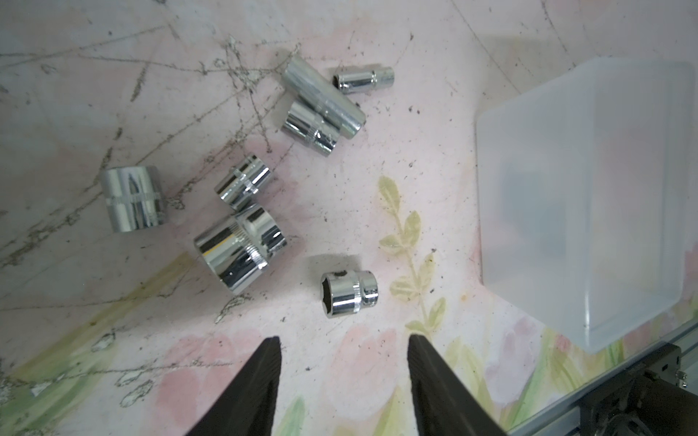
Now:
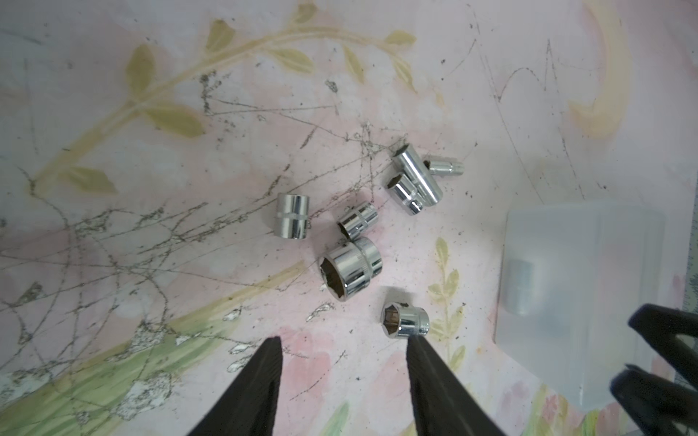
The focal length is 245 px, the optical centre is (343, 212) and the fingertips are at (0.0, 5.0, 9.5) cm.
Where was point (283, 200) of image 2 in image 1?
[107, 180]
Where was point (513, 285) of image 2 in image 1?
[493, 212]
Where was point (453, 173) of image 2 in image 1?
[383, 85]
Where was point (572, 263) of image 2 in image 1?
[559, 165]
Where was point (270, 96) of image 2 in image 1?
[51, 31]
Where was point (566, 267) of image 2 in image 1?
[552, 171]
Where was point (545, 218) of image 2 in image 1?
[518, 114]
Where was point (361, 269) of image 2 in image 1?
[245, 252]
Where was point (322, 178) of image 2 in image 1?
[181, 137]
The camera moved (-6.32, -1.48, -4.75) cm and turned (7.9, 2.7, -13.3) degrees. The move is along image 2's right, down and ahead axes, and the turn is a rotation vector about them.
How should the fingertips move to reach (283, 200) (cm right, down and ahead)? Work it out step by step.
Match in image 1: (107, 180)
Lens distortion: small
Without the rotation = (107, 180) rotated by (-7.9, -2.7, 13.3) degrees = (100, 157)
Disparity in x = 100 - 283 = -183 px
Pixels from centre = 100 - 343 = -243 px
Depth = (focal length × move right - pixels from centre × move ahead) / disparity = (245 × (-6.32) - (-243) × (-4.75)) / (-183) = (-1548.4 - 1154.25) / (-183) = -2702.65 / (-183) = 14.8 cm
Right of the camera = (x - centre x) × depth / focal length = (283 - 343) × 14.8 / 245 = -3.6 cm
Down from the camera = (y - centre y) × depth / focal length = (200 - 212) × 14.8 / 245 = -0.7 cm
Offset = (right, down, depth) - fingertips = (-3.6, -0.7, 14.8) - (0.0, 5.0, 9.5) = (-3.6, -5.7, 5.3) cm
If I closed now, would that point be between the fingertips? no
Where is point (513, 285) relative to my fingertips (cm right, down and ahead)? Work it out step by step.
Match in image 1: (493, 212)
Lens distortion: small
Without the rotation = (493, 212) rotated by (-7.9, -2.7, 13.3) degrees = (472, 278)
Disparity in x = 472 - 513 = -41 px
Pixels from centre = 472 - 343 = 129 px
Depth = (focal length × move right - pixels from centre × move ahead) / disparity = (245 × (-6.32) - 129 × (-4.75)) / (-41) = (-1548.4 - (-612.75)) / (-41) = -935.65 / (-41) = 22.8 cm
Right of the camera ≈ 15.8 cm
Down from the camera ≈ 6.4 cm
Offset = (right, down, depth) - fingertips = (15.8, 6.4, 22.8) - (0.0, 5.0, 9.5) = (15.8, 1.4, 13.3) cm
If I closed now, would that point be between the fingertips? no
